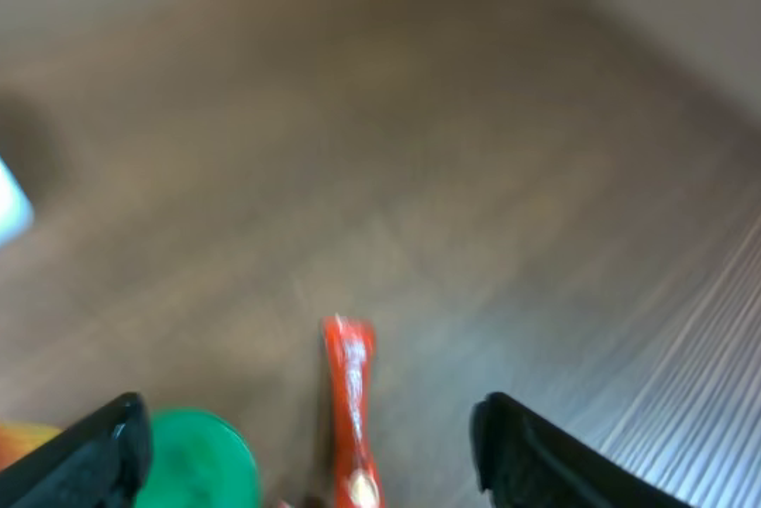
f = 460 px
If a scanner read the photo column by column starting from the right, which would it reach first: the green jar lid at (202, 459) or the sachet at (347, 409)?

The sachet.

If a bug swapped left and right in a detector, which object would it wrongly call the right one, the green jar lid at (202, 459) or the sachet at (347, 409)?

The green jar lid.

